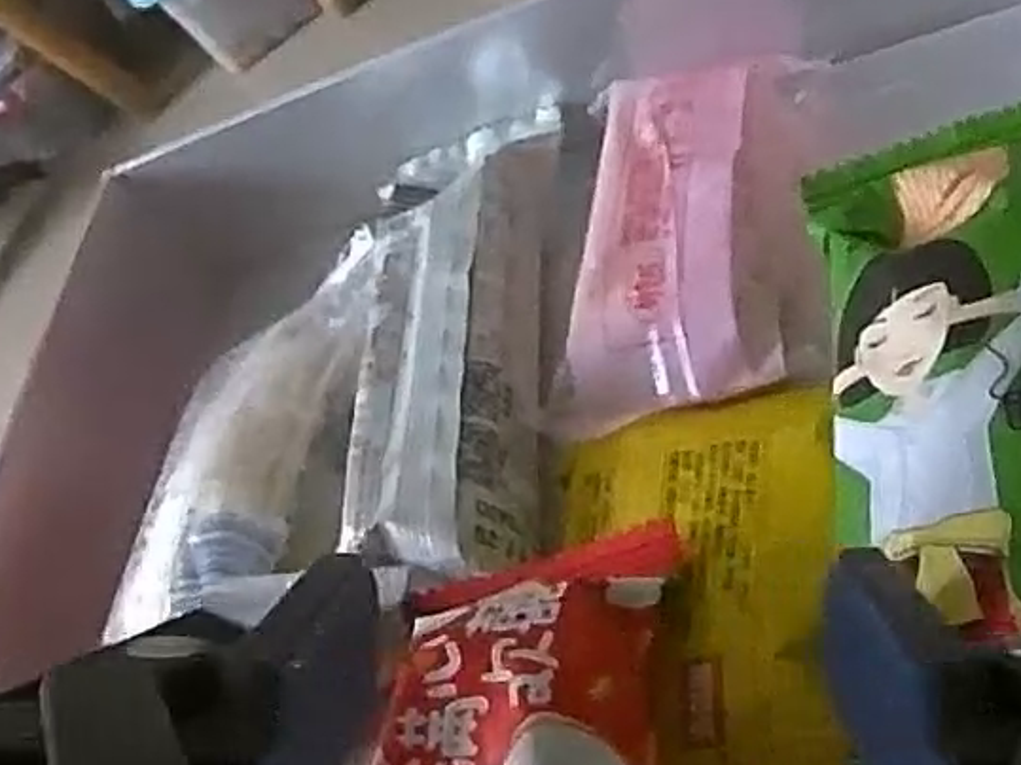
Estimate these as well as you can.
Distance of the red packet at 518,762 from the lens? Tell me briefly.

The red packet at 518,762 is at a depth of 179 mm.

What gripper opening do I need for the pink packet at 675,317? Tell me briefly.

The pink packet at 675,317 has a width of 37 mm.

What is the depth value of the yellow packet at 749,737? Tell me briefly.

The distance between the lens and the yellow packet at 749,737 is 199 mm.

